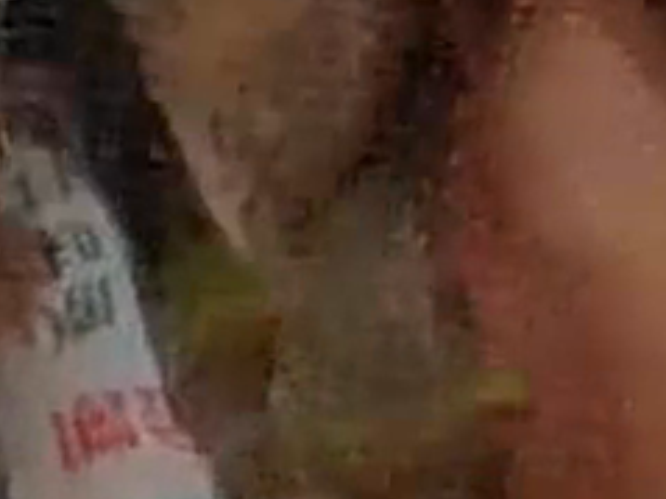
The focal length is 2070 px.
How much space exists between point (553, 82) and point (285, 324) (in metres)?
0.10

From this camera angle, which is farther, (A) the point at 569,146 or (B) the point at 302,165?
(B) the point at 302,165

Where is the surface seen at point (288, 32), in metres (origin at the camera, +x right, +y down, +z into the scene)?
(-0.010, -0.049, 0.471)

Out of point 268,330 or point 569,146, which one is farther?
point 268,330

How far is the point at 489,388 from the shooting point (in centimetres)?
45.0

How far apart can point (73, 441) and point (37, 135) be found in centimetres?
9.6

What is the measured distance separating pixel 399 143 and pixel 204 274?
2.71 inches

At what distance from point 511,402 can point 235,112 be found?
3.81 inches

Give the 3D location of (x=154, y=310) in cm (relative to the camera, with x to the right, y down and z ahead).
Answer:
(-4.4, 1.5, 52.2)

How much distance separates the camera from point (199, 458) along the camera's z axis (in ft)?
1.65

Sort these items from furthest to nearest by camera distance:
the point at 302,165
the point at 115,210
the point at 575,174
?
the point at 115,210
the point at 302,165
the point at 575,174

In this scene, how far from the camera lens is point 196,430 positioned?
1.651ft

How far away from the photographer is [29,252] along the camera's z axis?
53.8cm

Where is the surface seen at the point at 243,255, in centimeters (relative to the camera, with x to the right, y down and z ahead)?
(-2.1, 0.1, 49.2)

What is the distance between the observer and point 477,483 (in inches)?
17.83

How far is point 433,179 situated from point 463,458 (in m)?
0.06

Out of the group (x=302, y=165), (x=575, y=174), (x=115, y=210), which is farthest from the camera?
(x=115, y=210)

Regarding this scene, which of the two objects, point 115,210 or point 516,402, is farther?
point 115,210

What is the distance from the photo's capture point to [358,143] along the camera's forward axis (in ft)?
1.53

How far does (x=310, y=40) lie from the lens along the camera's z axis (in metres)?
0.47

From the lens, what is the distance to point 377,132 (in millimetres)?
464

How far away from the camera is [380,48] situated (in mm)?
458
